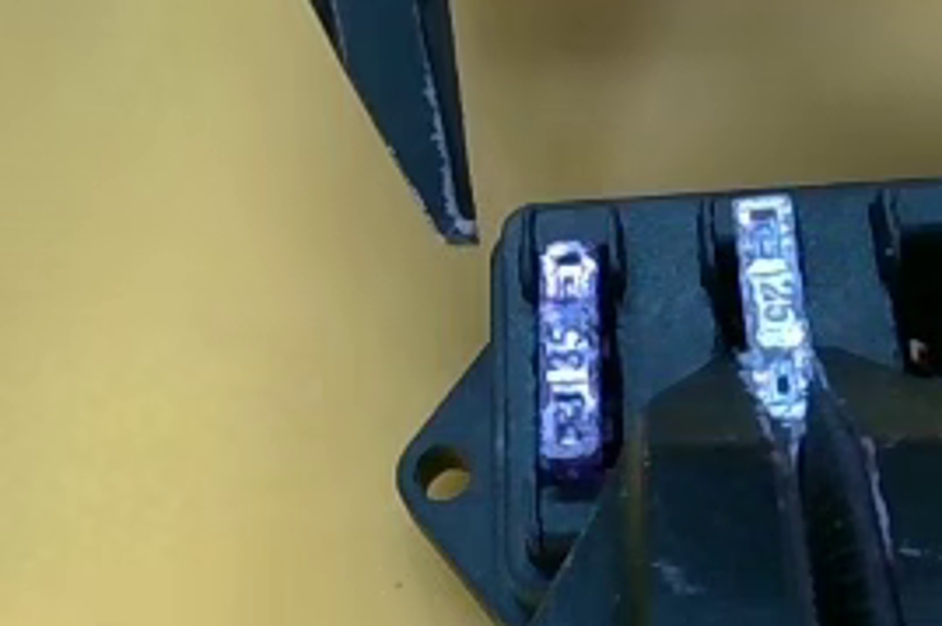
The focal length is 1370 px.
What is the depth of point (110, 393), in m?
0.143
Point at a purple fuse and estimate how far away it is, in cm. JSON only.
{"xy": [569, 313], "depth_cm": 11.6}
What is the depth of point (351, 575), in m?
0.134
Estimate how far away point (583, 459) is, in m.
0.110
